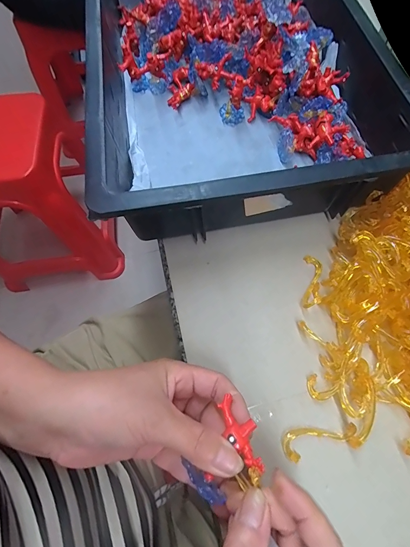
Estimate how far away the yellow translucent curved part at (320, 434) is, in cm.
24.3
